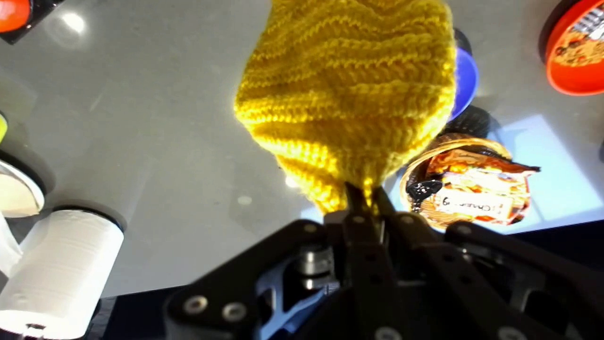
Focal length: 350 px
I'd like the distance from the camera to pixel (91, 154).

Approximately 59.8 centimeters.

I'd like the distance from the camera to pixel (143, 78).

Approximately 48.6 centimeters.

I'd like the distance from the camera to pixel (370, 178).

Approximately 15.3 centimeters.

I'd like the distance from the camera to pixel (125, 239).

Approximately 80.3 centimeters.

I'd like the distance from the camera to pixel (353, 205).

Approximately 14.4 centimeters.

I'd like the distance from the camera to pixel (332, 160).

Approximately 15.9 centimeters.

